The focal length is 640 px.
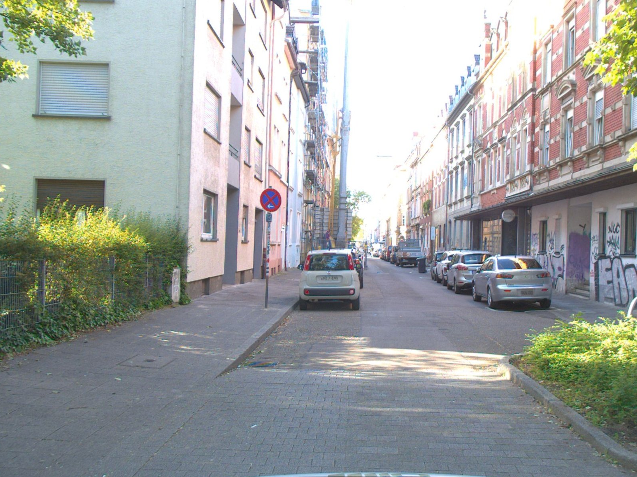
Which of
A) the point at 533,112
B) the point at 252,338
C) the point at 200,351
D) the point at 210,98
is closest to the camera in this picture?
the point at 200,351

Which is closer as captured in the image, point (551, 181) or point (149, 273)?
point (149, 273)

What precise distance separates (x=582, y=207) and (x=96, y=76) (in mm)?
17200

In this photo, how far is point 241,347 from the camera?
31.8 ft

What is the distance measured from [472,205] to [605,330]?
35.1m

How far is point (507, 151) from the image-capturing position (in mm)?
33667

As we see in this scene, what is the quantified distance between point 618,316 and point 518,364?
11.9 feet

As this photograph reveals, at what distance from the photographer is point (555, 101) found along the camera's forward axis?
25.5 meters

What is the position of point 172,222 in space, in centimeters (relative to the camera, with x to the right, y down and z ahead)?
(-353, -37, 1569)

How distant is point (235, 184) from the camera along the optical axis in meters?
21.8

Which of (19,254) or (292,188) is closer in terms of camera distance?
(19,254)

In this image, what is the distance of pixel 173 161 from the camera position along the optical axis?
15.9 metres

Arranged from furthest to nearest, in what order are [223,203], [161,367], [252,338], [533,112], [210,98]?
[533,112] > [223,203] > [210,98] > [252,338] > [161,367]

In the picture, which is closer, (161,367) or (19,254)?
(161,367)

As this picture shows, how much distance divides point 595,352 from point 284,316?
8180mm

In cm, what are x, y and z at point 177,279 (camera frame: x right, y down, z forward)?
(-324, 90, 1496)

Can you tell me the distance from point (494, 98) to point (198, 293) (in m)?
26.1

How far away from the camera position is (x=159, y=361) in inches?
323

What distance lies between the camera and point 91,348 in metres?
8.77

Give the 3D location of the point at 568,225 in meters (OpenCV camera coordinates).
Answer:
(9.33, -0.45, 23.64)

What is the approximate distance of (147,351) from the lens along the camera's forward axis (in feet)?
29.0

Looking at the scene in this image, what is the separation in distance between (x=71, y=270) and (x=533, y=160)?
23.5 meters

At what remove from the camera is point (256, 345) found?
10.5 meters
